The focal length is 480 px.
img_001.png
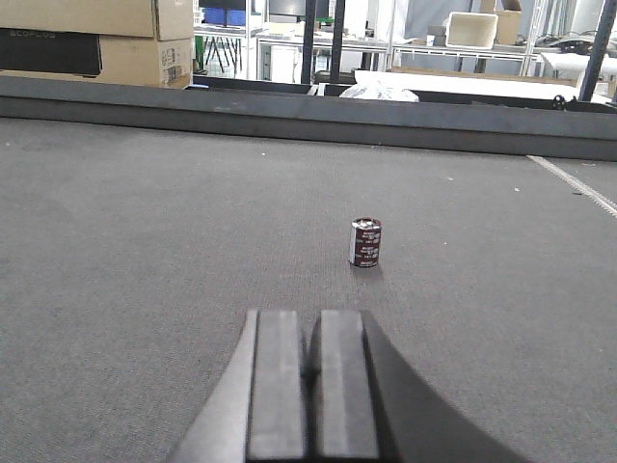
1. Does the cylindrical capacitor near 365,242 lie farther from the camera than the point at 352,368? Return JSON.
{"result": true}
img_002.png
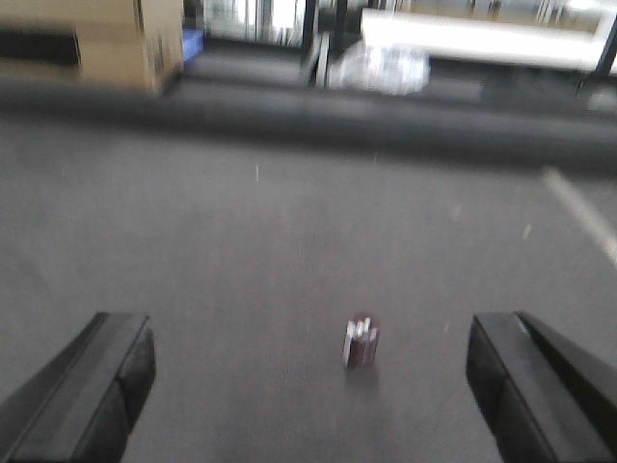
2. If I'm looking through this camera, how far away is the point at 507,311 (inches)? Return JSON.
{"result_in": 21.2}
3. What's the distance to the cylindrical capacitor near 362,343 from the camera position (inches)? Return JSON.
{"result_in": 17.4}
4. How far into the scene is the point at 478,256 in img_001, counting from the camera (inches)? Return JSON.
{"result_in": 19.7}
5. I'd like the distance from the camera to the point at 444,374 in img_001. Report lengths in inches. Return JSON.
{"result_in": 13.2}
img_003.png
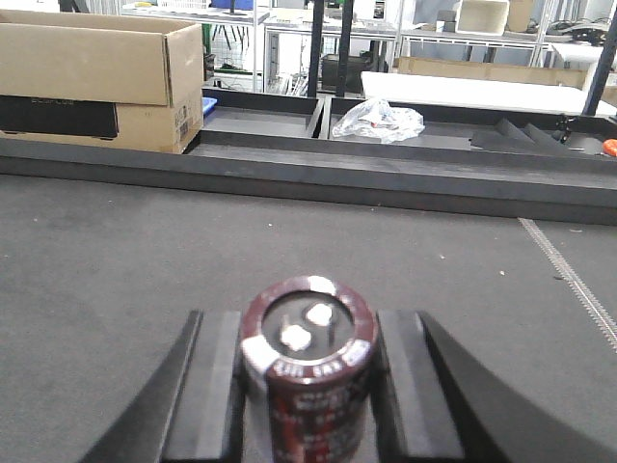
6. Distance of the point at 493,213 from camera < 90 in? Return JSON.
{"result": true}
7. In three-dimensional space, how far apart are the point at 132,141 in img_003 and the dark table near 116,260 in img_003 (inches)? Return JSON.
{"result_in": 12.8}
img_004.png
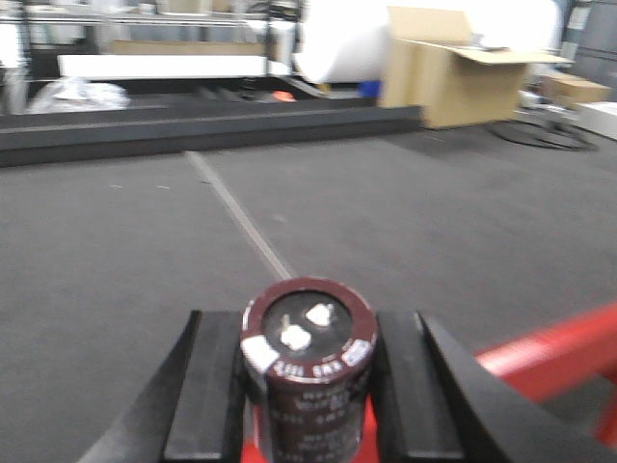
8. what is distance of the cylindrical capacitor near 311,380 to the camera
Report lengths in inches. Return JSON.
{"result_in": 3.8}
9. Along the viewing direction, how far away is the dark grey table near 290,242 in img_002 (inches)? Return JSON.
{"result_in": 24.1}
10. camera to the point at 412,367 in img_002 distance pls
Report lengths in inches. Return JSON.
{"result_in": 18.1}
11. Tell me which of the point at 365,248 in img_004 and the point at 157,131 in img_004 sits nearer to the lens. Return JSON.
{"result": "point at 365,248 in img_004"}
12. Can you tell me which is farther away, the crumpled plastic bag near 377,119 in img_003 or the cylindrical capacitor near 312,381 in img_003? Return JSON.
{"result": "crumpled plastic bag"}
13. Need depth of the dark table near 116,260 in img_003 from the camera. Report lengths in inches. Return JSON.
{"result_in": 28.7}
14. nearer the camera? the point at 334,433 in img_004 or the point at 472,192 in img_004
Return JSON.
{"result": "point at 334,433 in img_004"}
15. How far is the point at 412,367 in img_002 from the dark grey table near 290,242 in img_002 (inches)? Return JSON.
{"result_in": 8.9}
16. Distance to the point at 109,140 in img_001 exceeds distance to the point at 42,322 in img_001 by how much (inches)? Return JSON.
{"result_in": 17.8}
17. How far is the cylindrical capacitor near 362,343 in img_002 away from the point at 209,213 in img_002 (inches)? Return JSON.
{"result_in": 11.8}
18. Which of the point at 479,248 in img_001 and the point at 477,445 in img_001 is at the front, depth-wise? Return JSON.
{"result": "point at 477,445 in img_001"}
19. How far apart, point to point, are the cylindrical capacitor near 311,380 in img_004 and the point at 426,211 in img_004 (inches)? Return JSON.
{"result_in": 36.3}
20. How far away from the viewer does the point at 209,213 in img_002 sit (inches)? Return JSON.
{"result_in": 25.5}
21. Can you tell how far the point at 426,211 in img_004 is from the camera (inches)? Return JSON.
{"result_in": 38.8}
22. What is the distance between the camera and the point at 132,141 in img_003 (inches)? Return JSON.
{"result_in": 37.9}
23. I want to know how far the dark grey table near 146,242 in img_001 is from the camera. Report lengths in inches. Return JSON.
{"result_in": 19.3}
